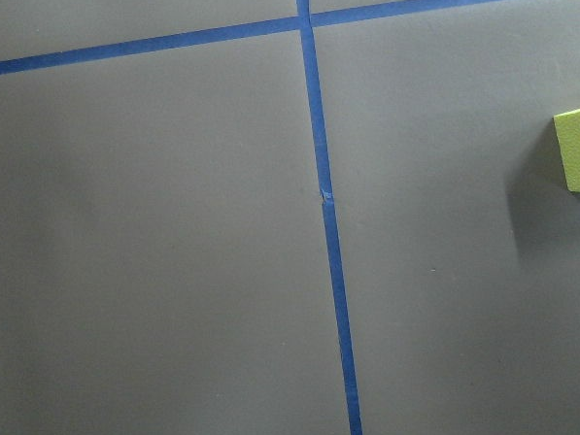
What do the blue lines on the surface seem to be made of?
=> Adhesive tape
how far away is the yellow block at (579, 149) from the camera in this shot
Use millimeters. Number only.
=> 324
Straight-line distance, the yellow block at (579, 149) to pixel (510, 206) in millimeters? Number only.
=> 61
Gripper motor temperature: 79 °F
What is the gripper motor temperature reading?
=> 79 °F
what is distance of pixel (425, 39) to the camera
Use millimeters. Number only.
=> 342
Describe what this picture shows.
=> A plain grey surface is marked with blue lines, and a yellow-green block is partly visible at the right edge.
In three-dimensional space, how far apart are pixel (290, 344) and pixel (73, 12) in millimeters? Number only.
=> 307
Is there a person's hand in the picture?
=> No, there isn't.
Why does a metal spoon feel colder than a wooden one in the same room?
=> Metal conducts heat away from your hand faster than wood does.
